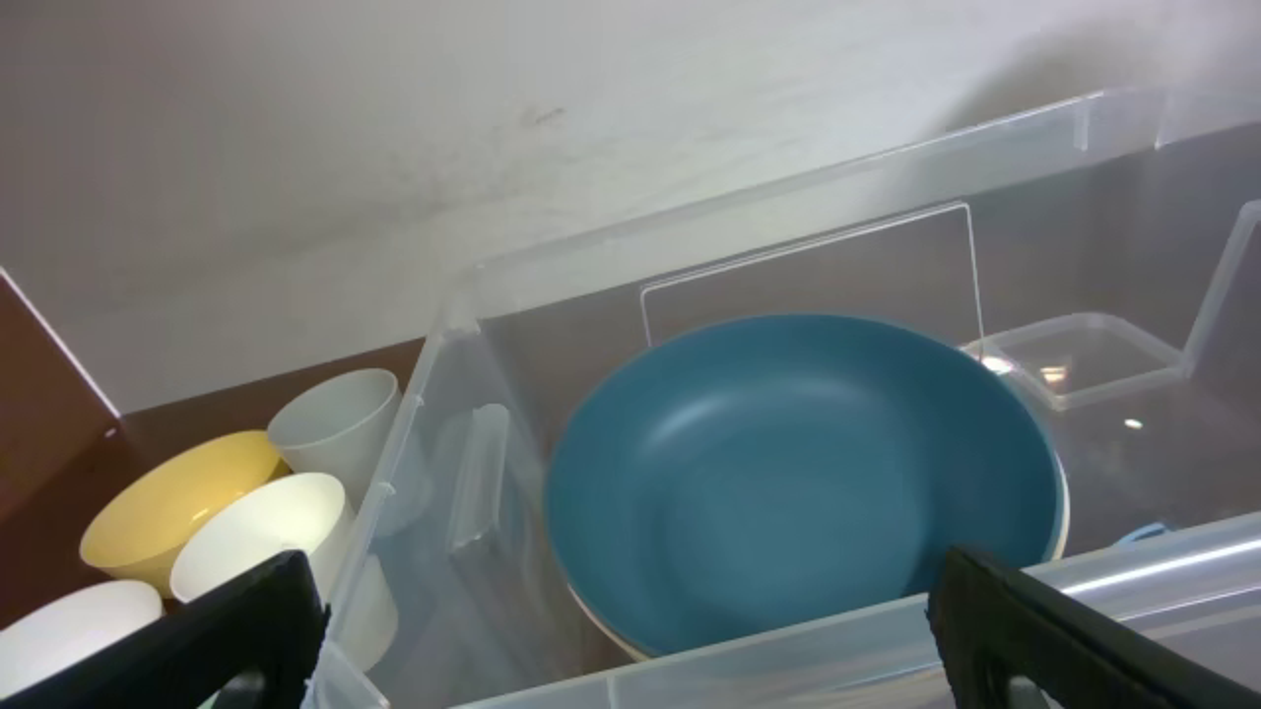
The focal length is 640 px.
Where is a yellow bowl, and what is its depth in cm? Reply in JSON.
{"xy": [138, 534], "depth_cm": 40.2}
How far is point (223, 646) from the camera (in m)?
0.073
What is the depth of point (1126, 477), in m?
0.291
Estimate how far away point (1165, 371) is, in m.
0.341
